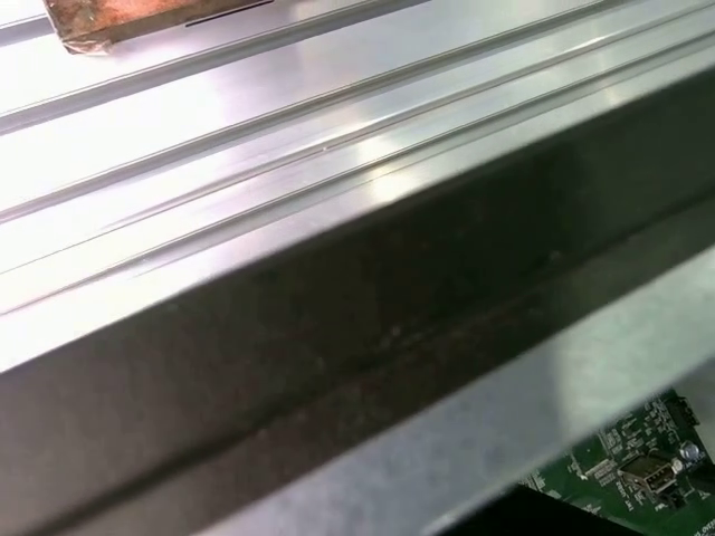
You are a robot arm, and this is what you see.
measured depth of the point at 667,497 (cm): 18
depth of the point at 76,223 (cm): 19
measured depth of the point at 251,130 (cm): 21
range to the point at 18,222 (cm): 18
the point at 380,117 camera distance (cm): 21
